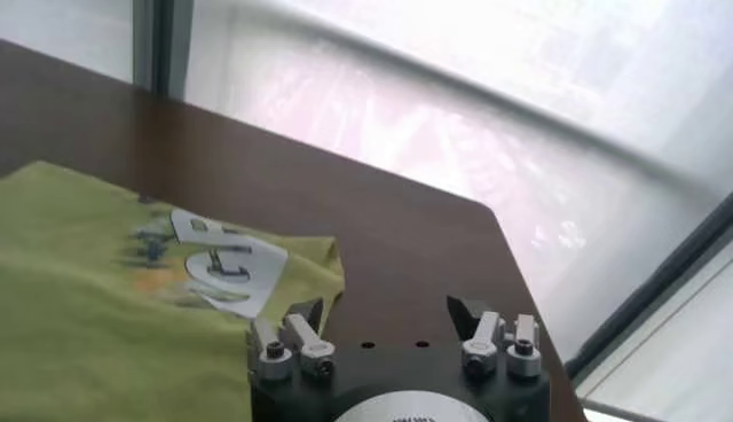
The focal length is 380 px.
| nearest to cam (point 29,204|point 225,62) | Point 29,204 |
| point 262,310 range from camera | 31.6 centimeters |
| camera range to point 611,189 | 86.9 centimeters |
| point 368,276 depth | 40.1 centimeters |
| sensor-to-point 661,389 distance | 110.9 centimeters |
| distance camera to point 526,274 | 99.0 centimeters |
